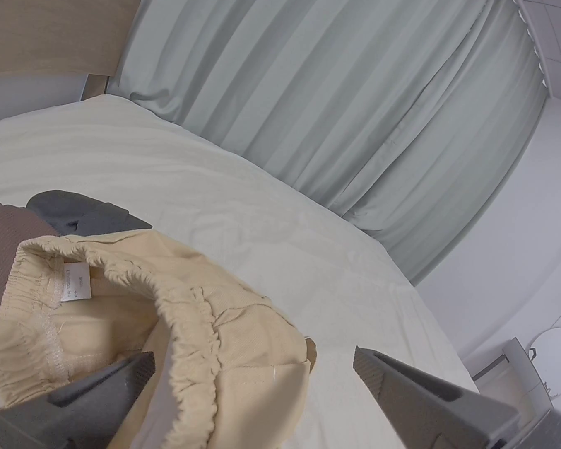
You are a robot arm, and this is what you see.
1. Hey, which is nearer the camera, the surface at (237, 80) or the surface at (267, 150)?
The surface at (237, 80).
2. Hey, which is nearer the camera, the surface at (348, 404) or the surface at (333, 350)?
The surface at (348, 404).
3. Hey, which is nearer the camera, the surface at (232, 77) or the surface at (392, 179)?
The surface at (232, 77).
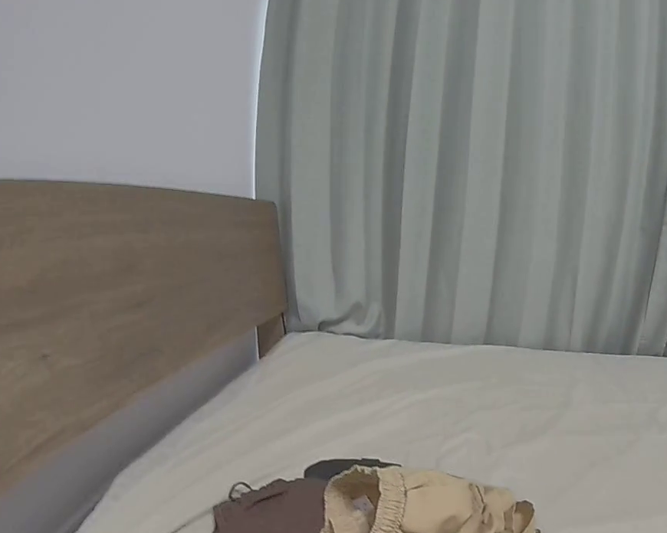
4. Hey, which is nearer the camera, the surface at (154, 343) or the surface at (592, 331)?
The surface at (154, 343).
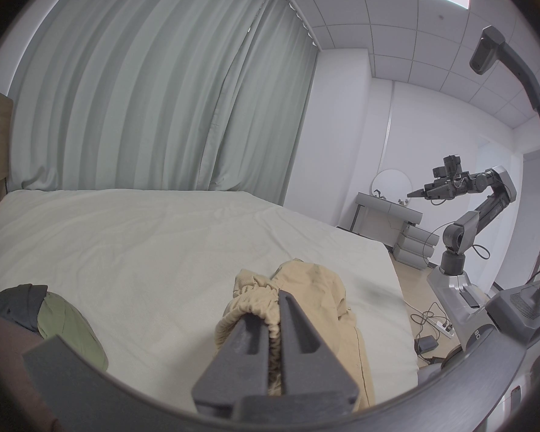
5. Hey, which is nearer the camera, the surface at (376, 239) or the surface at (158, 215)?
The surface at (158, 215).
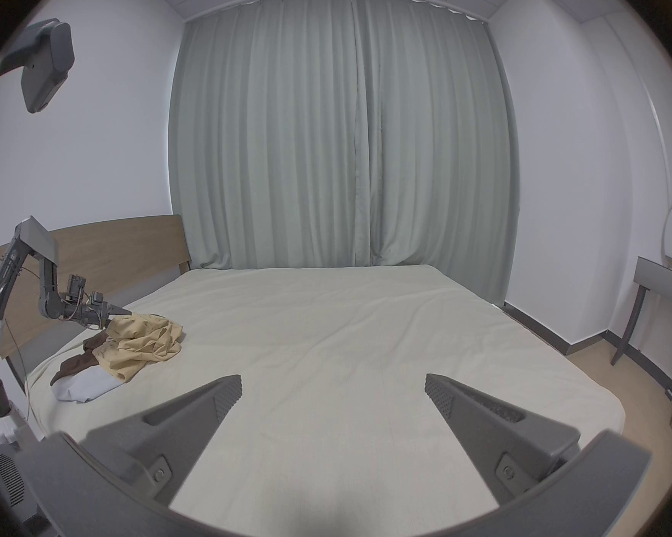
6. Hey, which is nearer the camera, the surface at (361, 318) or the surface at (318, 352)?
The surface at (318, 352).
